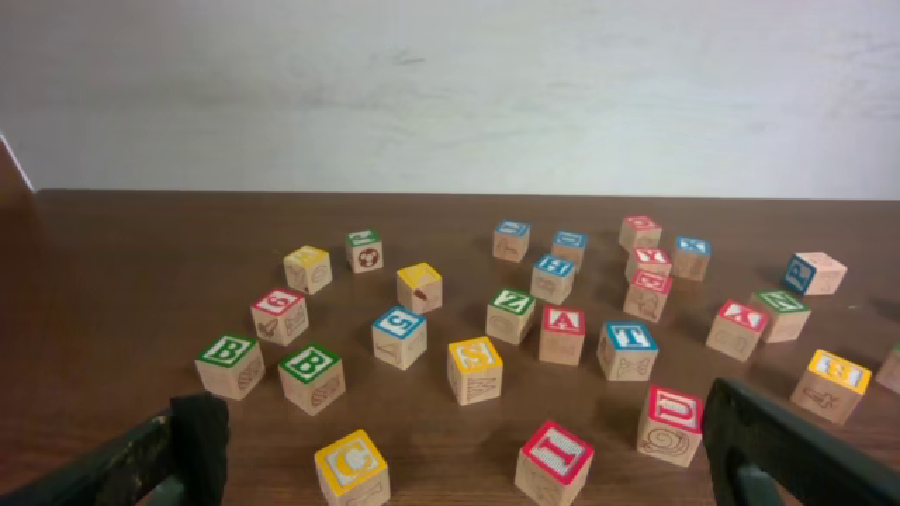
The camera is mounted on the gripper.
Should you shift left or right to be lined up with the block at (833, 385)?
right
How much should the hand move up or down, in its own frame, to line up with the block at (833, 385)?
13.5 cm down
